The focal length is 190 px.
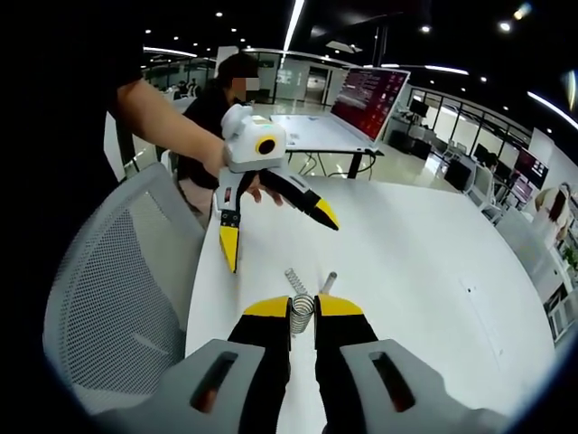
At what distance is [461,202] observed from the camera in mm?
689

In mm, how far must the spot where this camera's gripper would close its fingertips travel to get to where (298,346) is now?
149

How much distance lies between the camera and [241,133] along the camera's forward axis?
204 millimetres

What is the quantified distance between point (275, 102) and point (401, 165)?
4.007 metres

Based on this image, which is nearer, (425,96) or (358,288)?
(358,288)

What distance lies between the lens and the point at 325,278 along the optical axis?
0.314 meters

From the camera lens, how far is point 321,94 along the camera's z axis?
494.6 centimetres

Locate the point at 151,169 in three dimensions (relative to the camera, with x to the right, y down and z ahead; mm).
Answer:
(-227, -67, 229)

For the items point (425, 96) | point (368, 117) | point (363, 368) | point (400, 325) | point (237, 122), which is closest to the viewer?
point (363, 368)

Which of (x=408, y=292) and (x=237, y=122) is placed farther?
(x=408, y=292)

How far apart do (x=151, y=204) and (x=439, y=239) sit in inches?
26.48

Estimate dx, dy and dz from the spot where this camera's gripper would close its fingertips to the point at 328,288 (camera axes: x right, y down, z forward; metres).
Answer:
(0.043, 0.053, 0.146)

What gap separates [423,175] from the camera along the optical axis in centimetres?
330.5

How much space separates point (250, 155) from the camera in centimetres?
22.1

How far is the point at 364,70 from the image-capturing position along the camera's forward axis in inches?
19.30

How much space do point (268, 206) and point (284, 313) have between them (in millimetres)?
375

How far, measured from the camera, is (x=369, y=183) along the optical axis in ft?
2.082

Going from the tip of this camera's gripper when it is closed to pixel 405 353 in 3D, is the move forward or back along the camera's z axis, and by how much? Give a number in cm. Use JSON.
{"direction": "back", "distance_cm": 8.0}

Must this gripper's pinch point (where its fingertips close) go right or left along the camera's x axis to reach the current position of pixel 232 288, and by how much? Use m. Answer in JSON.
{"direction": "left", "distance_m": 0.105}

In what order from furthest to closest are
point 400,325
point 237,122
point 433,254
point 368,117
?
1. point 368,117
2. point 433,254
3. point 400,325
4. point 237,122

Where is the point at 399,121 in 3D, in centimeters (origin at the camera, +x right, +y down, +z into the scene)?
(269.8, -240.4, 412.3)

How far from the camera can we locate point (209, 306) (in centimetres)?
23.9

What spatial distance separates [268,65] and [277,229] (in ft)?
19.903

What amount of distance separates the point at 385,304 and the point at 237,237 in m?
0.266

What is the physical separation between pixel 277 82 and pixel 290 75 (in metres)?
0.444

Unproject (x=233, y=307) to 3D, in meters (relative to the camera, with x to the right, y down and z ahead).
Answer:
(-0.094, 0.140, 0.246)

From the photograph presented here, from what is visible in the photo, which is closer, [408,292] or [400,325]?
[400,325]
